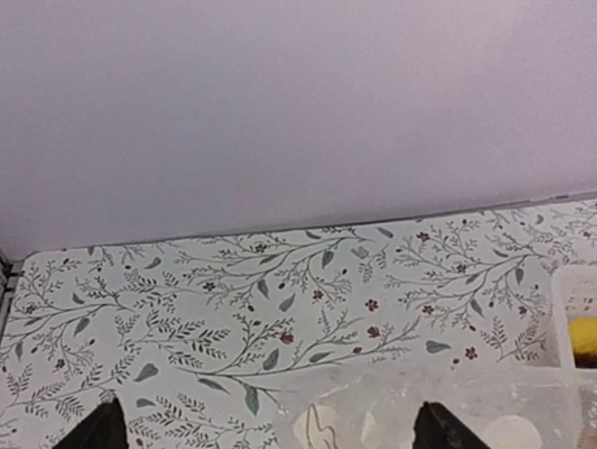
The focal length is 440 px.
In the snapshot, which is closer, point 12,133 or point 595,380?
point 595,380

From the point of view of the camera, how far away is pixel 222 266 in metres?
0.60

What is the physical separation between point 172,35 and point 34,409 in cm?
46.2

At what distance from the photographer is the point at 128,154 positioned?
1.692 feet

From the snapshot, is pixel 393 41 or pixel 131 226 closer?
pixel 393 41

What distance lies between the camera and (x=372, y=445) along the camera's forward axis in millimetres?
434

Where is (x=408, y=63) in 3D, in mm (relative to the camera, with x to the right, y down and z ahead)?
(132, -188, 490)

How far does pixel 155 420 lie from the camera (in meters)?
0.45

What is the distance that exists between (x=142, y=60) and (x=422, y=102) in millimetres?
340

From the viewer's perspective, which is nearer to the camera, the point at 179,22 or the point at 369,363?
the point at 179,22

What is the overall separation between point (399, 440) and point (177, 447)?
0.24 metres

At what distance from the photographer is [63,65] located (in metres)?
0.41

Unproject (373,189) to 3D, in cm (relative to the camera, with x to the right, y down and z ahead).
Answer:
(10.7, -4.9, 62.6)

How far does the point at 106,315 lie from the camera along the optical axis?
1.764 ft

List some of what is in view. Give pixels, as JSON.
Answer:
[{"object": "bag", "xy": [482, 431]}]

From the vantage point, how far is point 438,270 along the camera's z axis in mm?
596

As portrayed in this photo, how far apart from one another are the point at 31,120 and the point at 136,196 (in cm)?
17.3

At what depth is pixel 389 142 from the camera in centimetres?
57.1
